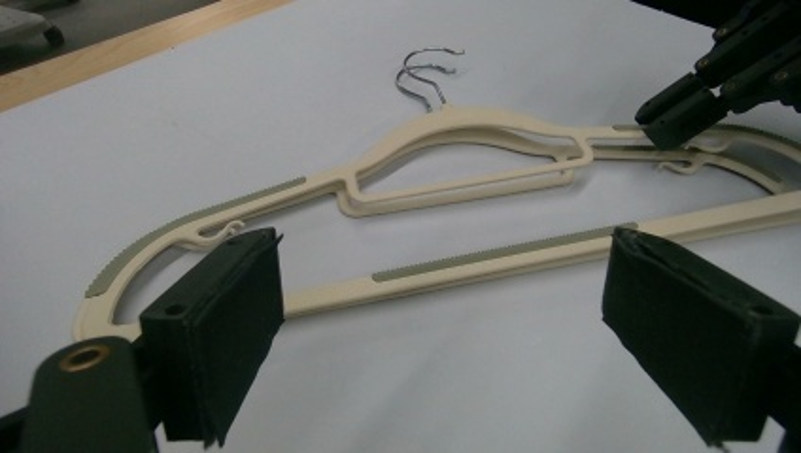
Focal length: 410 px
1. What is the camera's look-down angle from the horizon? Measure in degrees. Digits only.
53
